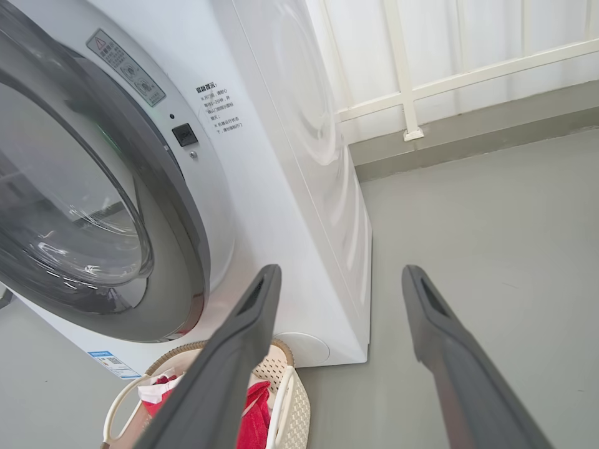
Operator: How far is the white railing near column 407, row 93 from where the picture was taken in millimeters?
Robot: The image puts the white railing near column 407, row 93 at a depth of 1142mm.
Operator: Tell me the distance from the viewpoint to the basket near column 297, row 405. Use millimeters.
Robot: Relative to the camera, the basket near column 297, row 405 sits at a depth of 445mm.
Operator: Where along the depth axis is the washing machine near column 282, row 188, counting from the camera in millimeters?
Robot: The image puts the washing machine near column 282, row 188 at a depth of 362mm.
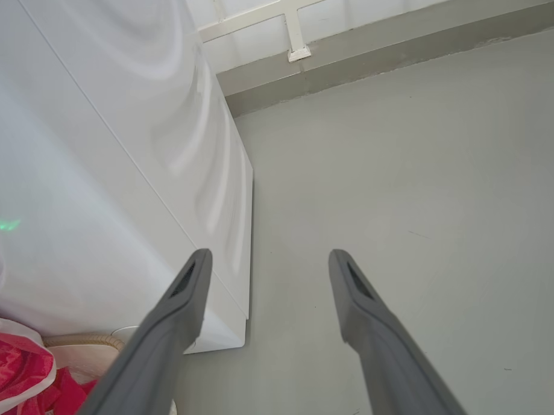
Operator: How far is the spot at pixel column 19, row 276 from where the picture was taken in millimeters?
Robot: The image puts the spot at pixel column 19, row 276 at a depth of 270mm.
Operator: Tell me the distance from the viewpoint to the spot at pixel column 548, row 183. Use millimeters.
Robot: Relative to the camera, the spot at pixel column 548, row 183 sits at a depth of 520mm.
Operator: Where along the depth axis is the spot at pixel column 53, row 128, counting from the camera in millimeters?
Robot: The image puts the spot at pixel column 53, row 128 at a depth of 180mm.
